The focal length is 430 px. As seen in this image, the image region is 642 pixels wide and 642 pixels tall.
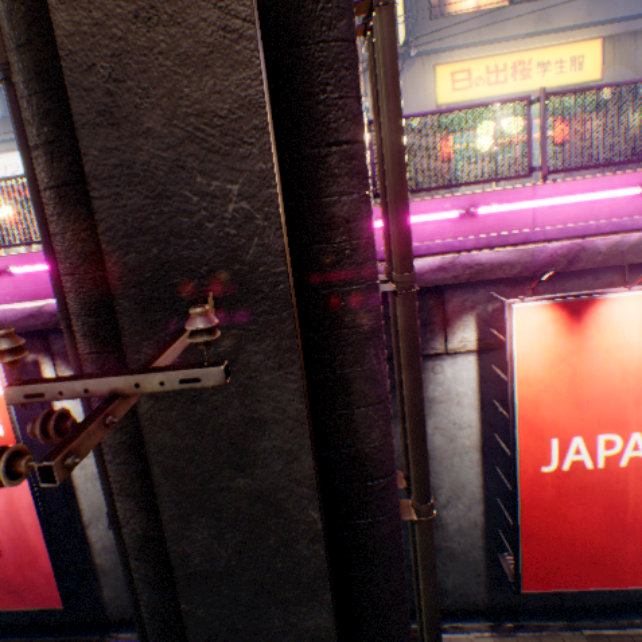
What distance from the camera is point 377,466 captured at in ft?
14.5

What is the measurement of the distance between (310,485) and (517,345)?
11.1 ft

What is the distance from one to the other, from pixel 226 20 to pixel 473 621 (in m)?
9.13

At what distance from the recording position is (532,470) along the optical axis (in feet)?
20.6

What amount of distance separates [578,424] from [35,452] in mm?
8289

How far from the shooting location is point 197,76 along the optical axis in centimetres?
305

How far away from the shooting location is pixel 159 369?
6.26 ft

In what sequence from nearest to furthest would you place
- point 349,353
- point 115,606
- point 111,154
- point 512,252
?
1. point 111,154
2. point 349,353
3. point 512,252
4. point 115,606

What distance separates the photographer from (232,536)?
13.6 feet

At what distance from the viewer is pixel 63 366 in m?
6.56

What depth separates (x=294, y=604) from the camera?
4350 mm

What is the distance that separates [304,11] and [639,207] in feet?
18.0

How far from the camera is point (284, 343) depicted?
3.62 meters

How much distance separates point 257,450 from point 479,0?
1793 centimetres

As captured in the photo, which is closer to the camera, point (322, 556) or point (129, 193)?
point (129, 193)

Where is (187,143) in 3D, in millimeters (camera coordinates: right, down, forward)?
(-1037, -1381, 3177)

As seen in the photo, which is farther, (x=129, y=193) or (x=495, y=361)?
(x=495, y=361)

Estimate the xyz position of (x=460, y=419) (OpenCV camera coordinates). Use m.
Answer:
(2.07, 1.45, 6.81)

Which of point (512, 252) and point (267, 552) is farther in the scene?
point (512, 252)

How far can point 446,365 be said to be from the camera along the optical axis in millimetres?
6577

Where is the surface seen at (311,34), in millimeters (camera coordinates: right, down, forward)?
(-82, -2303, 3320)

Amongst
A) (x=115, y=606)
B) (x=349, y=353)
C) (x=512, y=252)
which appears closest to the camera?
(x=349, y=353)

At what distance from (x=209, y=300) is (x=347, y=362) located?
1438 millimetres
